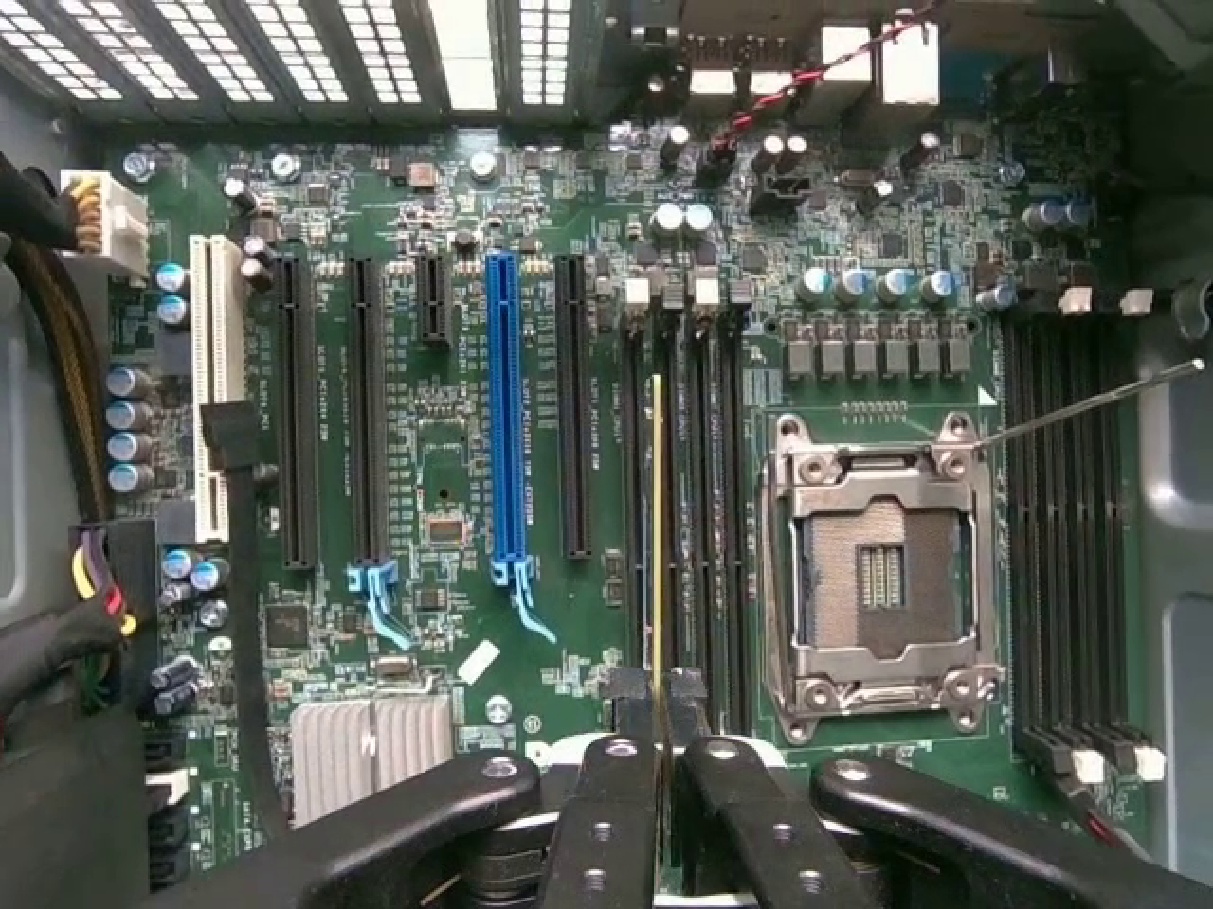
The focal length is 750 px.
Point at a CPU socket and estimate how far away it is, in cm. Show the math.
Pixel: (878, 531)
Endpoints: (876, 446), (886, 713)
Span in pixels = sqrt((886 - 876)**2 + (713 - 446)**2) = 267 px
Physical span ~ 8.3 cm
Depth = focal length * physical span / span in pixels = 750 * 8.3 / 267 = 23.3 cm
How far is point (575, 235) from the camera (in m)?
0.229
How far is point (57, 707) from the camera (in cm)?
18.2
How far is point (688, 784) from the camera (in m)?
0.106
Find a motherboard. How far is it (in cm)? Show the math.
Pixel: (616, 398)
Endpoints: (120, 510), (1043, 459)
Span in pixels = sqrt((1043 - 120)**2 + (510 - 459)**2) = 924 px
Physical span ~ 28.5 cm
Depth = focal length * physical span / span in pixels = 750 * 28.5 / 924 = 23.1 cm
